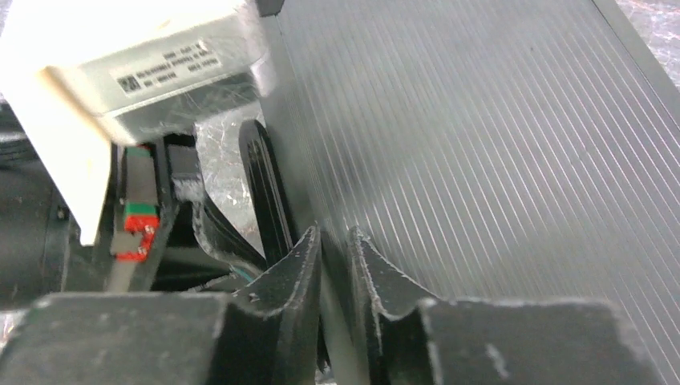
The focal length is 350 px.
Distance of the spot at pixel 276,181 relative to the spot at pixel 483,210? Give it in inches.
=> 3.9 inches
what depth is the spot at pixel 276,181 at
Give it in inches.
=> 6.7 inches
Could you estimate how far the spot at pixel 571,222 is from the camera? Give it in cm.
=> 15.4 centimetres
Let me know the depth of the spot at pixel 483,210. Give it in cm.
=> 15.8 centimetres
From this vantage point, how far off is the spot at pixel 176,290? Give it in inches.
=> 6.4 inches
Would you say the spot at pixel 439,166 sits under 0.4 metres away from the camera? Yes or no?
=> Yes
